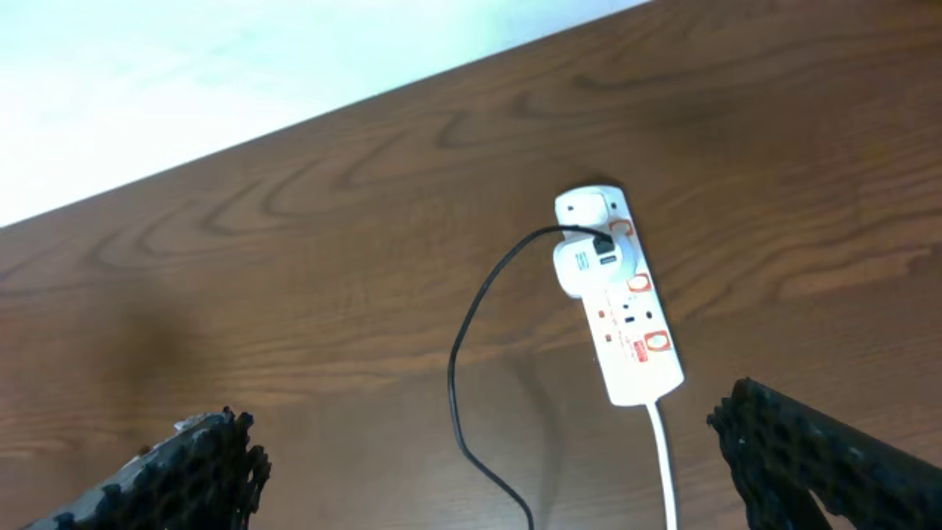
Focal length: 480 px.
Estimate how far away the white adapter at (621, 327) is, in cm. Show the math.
Actual size ≈ 26.3 cm
Endpoints: (575, 189), (669, 466)
Size in the image = √((669 − 575)² + (466 − 189)²) = 293 px
Depth = focal length × actual size / size in the image = 480 × 26.3 / 293 = 43.1 cm
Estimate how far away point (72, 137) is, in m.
0.57
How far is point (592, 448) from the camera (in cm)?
43.3
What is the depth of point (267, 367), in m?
0.55
